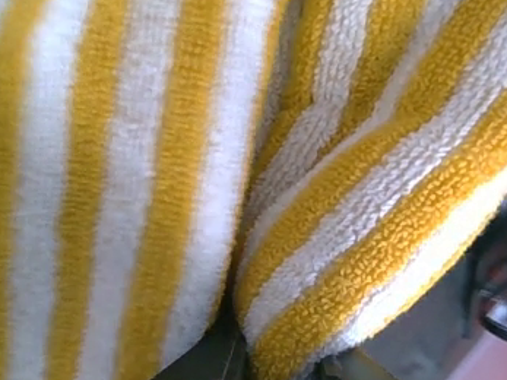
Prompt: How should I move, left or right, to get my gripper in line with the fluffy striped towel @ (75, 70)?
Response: Left.

